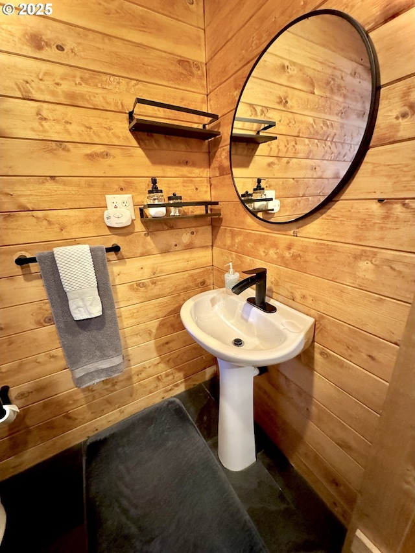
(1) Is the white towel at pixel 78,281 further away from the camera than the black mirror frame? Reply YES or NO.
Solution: YES.
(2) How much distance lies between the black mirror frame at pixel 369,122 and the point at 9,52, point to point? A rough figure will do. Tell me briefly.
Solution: Best guess: 123cm.
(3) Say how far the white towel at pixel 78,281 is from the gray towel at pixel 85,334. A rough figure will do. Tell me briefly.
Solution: It comes to 26cm.
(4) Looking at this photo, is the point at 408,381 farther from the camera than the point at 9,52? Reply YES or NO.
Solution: NO.
